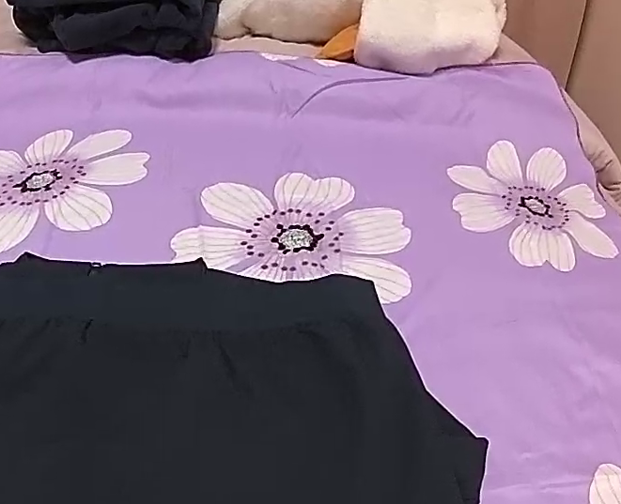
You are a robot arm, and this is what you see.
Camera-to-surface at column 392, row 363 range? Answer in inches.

16.3

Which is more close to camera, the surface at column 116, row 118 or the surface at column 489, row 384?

surface at column 489, row 384

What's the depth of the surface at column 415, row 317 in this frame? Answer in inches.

19.8

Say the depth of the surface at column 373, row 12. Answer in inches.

31.8

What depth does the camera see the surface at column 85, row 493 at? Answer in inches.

12.0

